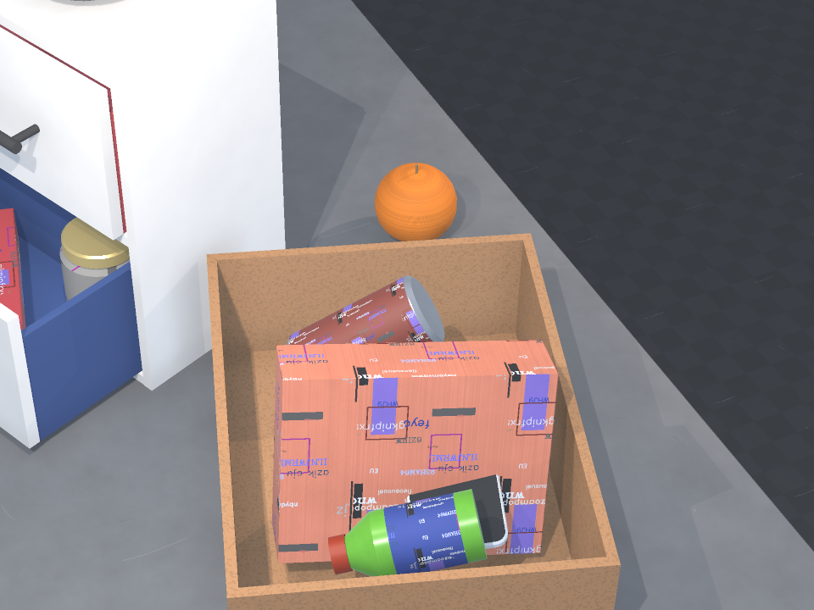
- range the box seen at (407, 434) to the spot at pixel (6, 198): 0.57 m
- z offset the spot at pixel (289, 169) from the bottle seen at (412, 538): 0.54 m
- direct distance the bottle seen at (412, 538)–the spot at pixel (17, 9): 0.56 m
